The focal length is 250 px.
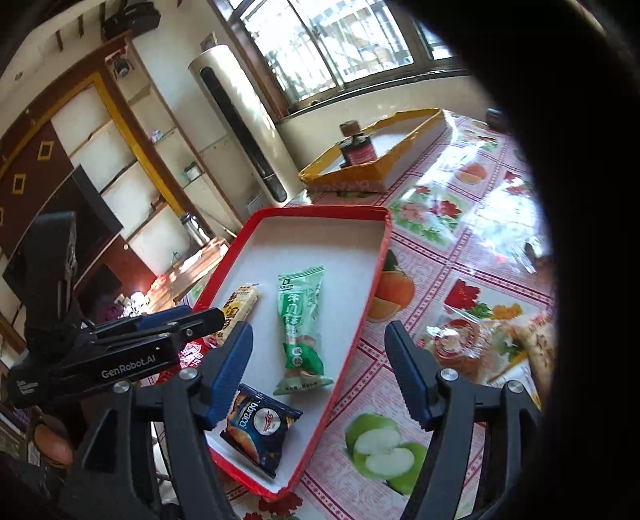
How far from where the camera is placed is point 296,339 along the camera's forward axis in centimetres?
19.7

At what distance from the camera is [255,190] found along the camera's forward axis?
219.1cm

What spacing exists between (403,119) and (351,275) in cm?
43.9

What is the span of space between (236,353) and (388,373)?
0.468 feet

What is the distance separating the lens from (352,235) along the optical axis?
27.8 cm

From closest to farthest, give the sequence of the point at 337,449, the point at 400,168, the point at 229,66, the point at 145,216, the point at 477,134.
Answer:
the point at 337,449
the point at 400,168
the point at 477,134
the point at 229,66
the point at 145,216

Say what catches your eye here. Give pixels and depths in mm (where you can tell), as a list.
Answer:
- tabletop [460,256]: 233 mm
- clear-wrapped snacks [460,339]

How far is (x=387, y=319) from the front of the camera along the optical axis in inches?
8.70

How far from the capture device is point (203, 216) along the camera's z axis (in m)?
1.92

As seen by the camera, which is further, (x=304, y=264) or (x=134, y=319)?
(x=304, y=264)

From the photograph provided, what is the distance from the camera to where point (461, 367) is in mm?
152

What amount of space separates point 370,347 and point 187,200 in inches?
79.07

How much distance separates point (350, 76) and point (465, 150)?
4.717 ft

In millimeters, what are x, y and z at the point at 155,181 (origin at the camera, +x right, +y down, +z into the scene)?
(-1292, -657, 1582)

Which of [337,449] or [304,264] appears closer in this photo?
[337,449]

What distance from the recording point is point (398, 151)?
305mm

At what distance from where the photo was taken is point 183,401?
60 millimetres

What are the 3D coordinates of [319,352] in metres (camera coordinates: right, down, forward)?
(0.002, 0.075, 0.201)
